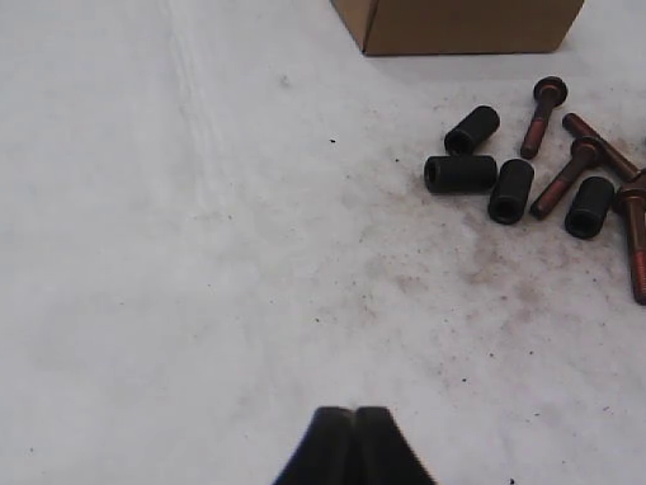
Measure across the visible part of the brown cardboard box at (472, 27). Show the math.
True size ~ 15.4 cm
Edges: (348, 27), (569, 27)
Size in pixels = 569 - 348 = 221 px
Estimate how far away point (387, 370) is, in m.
0.239
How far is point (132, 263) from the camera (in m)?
0.249
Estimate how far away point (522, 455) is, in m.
0.227
